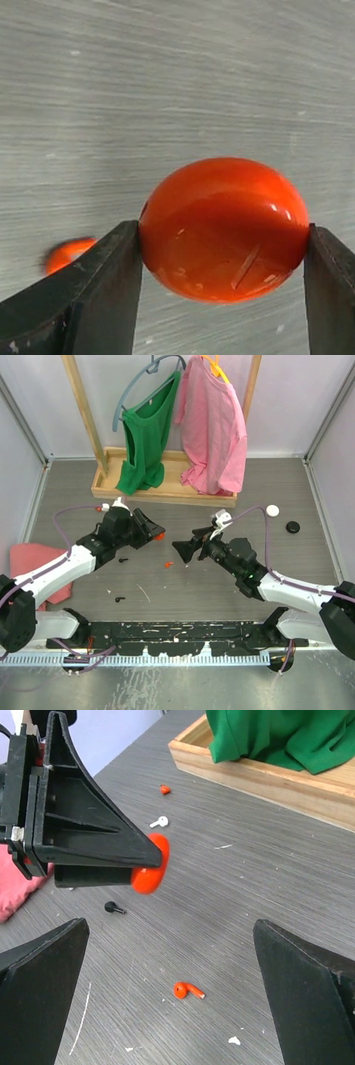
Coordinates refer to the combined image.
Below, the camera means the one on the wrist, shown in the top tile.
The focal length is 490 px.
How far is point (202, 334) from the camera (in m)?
0.360
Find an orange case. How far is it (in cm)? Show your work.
Pixel: (223, 228)
Opposite edges: (138, 230), (308, 230)
Apparent size = 308 - 138 = 170 px
Real size ≈ 4.7 cm
Depth = focal length * real size / apparent size = 490 * 4.7 / 170 = 13.5 cm
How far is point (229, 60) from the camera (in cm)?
32.6
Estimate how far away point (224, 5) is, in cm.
31.4
